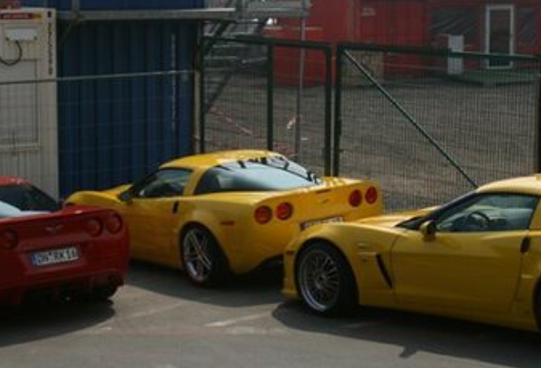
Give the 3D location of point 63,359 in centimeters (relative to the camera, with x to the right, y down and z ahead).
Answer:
(-165, 139, 1133)

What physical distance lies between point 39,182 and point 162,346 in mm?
7049

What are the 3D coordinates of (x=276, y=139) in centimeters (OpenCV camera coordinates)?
(10, -67, 2143)

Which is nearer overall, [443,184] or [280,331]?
[280,331]

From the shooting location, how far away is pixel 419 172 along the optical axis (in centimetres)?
1773

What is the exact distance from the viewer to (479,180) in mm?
16854

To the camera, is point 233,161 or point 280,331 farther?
point 233,161

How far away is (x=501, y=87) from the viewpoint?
17600mm

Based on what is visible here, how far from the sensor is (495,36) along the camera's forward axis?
47.3 metres

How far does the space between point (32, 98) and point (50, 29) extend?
91cm

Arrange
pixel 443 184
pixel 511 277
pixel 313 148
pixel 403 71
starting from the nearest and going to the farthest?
pixel 511 277
pixel 443 184
pixel 313 148
pixel 403 71

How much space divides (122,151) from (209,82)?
1650 millimetres

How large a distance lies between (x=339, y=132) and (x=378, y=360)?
6464mm

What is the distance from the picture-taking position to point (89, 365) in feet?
36.2

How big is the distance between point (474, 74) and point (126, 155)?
488cm

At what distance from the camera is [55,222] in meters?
12.5

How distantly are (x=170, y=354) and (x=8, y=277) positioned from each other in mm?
1796

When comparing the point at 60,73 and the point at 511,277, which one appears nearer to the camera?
the point at 511,277

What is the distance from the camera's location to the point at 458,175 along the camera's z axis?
1703cm

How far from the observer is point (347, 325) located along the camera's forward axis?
12.2 m

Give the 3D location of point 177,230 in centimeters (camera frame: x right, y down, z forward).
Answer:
(-94, 47, 1448)

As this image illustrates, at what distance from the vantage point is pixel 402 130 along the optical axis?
64.9 ft

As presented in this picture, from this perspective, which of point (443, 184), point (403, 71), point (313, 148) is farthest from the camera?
point (403, 71)
